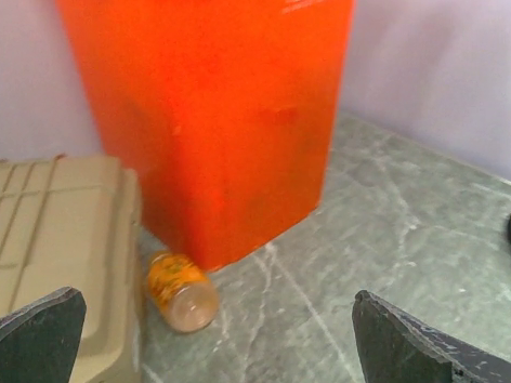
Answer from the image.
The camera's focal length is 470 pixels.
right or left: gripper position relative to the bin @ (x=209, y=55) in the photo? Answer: Right
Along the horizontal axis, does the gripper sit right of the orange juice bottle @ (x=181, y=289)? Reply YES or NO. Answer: YES
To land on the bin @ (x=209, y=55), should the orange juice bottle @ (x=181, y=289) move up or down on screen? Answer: Up
